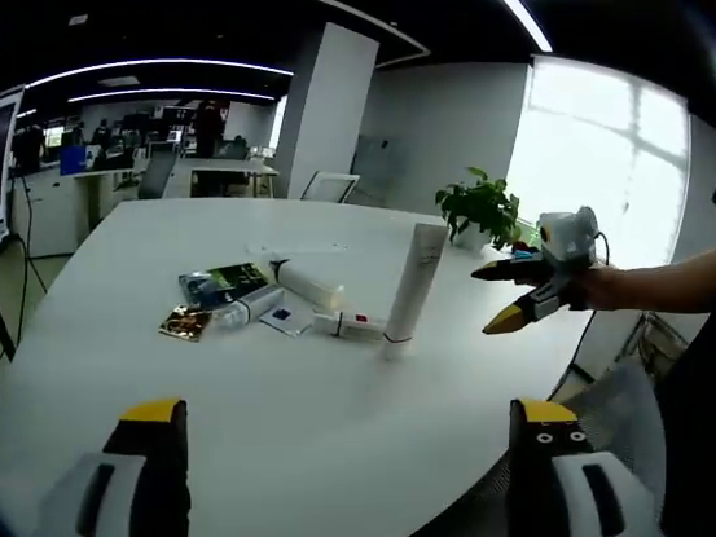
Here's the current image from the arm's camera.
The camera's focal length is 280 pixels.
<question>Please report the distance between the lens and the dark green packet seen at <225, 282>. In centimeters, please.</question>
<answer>Depth: 43.2 cm.</answer>
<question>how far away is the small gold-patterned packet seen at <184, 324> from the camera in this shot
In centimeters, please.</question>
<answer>The small gold-patterned packet seen at <184, 324> sits about 31.4 cm away.</answer>
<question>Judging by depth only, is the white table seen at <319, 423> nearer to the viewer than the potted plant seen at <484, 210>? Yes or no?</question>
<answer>yes</answer>
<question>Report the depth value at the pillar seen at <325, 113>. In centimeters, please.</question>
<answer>Depth: 262.7 cm.</answer>
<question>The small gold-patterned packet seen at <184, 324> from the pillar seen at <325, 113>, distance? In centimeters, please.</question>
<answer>Roughly 291.8 cm in a straight line.</answer>
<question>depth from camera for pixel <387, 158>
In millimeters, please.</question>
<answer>Depth: 3477 mm.</answer>
